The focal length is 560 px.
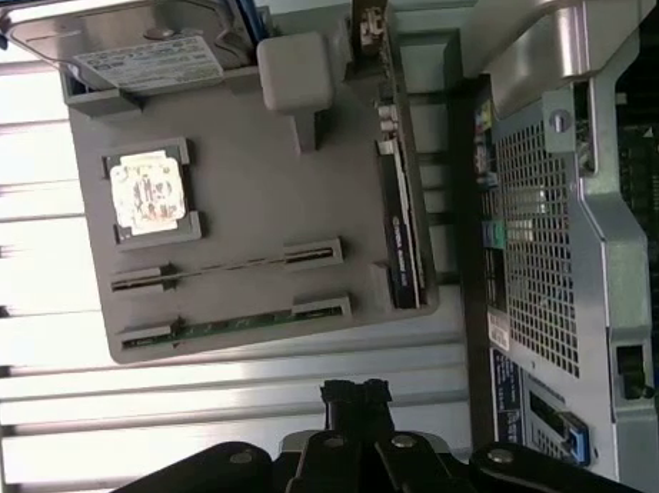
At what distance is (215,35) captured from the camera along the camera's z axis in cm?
26.4

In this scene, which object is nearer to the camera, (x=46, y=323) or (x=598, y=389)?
(x=598, y=389)

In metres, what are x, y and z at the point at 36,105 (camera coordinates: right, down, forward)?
(-0.193, -0.093, 0.366)

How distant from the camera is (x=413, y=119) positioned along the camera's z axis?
0.372 meters

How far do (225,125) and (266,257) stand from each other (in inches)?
3.50

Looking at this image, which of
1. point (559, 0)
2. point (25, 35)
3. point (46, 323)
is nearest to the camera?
point (559, 0)

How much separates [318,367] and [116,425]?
14.1cm

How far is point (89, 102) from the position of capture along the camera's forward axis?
32.4 cm

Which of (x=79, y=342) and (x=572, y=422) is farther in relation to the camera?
(x=79, y=342)

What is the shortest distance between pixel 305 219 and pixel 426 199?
0.271 ft

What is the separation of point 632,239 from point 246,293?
9.04 inches

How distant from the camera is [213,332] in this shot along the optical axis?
1.163 feet

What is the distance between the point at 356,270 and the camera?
0.360m

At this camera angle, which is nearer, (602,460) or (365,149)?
(602,460)

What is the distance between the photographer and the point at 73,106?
327mm

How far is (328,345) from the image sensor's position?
0.376 meters

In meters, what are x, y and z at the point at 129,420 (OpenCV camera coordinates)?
(-0.134, 0.117, 0.379)

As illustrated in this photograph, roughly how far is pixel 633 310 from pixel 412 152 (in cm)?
18.8

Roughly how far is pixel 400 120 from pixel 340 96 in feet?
0.276

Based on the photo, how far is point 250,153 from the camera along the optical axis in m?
0.359

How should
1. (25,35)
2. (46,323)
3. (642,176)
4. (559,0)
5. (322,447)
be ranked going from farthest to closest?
(46,323), (642,176), (25,35), (559,0), (322,447)

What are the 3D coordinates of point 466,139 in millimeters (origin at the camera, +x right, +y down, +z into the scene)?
(86, -68, 352)

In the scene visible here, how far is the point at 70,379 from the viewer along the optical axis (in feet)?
1.237
